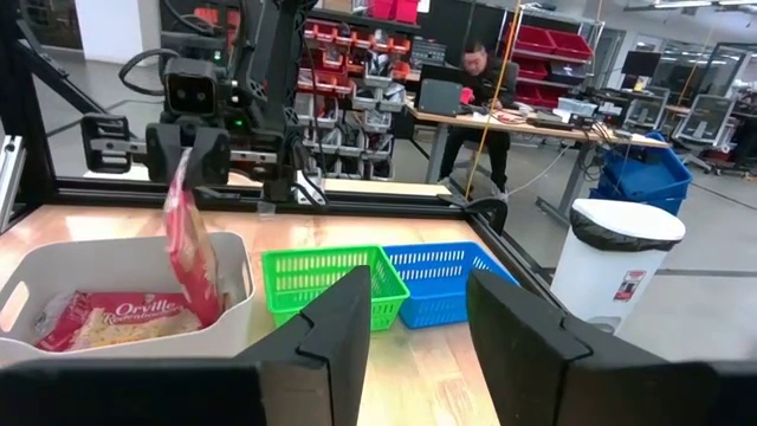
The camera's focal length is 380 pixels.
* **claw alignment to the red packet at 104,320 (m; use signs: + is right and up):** (-0.261, -0.153)
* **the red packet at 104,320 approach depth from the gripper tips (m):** 0.190
